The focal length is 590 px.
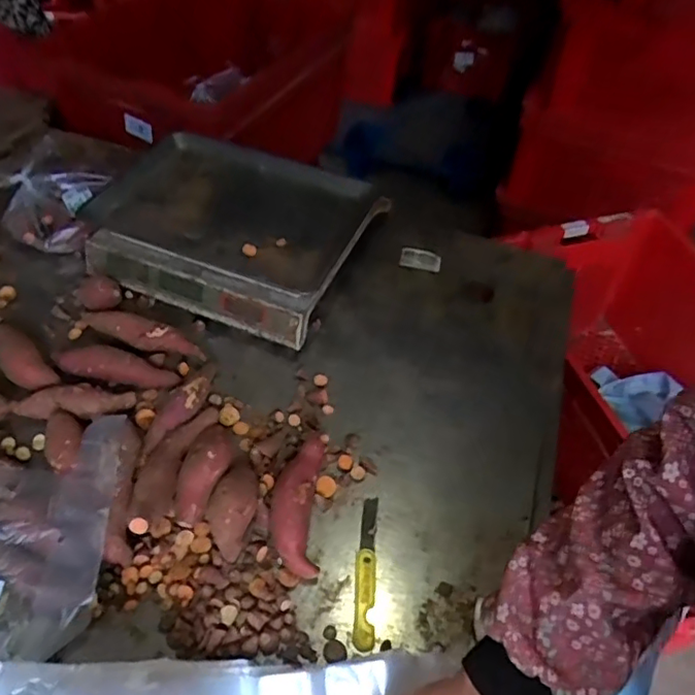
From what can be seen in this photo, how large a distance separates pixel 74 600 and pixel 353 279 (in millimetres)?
503

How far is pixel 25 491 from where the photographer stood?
1.852ft

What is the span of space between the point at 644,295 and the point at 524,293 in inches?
25.97

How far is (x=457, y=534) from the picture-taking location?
606 mm

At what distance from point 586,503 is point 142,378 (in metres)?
0.488

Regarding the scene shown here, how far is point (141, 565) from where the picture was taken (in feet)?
1.828

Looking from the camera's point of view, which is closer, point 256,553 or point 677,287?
point 256,553

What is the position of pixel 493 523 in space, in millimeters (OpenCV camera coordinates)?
(154, 185, 619)

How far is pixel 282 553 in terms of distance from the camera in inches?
21.82

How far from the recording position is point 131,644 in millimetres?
524

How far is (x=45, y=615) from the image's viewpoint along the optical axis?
50.2 centimetres

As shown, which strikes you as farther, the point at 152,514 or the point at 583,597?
the point at 152,514

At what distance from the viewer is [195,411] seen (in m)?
0.650

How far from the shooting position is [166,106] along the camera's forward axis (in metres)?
0.963

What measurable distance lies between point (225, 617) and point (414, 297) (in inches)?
18.97

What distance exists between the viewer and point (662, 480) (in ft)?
1.144

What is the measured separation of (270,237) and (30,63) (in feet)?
2.236

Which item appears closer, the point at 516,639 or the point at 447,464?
the point at 516,639

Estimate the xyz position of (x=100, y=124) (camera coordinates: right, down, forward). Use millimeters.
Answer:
(-467, -422, 1108)

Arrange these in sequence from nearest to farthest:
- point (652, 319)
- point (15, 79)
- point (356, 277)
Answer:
point (356, 277), point (15, 79), point (652, 319)

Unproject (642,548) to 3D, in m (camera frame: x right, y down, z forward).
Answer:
(0.184, 0.125, 0.365)

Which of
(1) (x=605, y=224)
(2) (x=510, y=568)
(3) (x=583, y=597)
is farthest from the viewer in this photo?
(1) (x=605, y=224)

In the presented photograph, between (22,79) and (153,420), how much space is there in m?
0.810
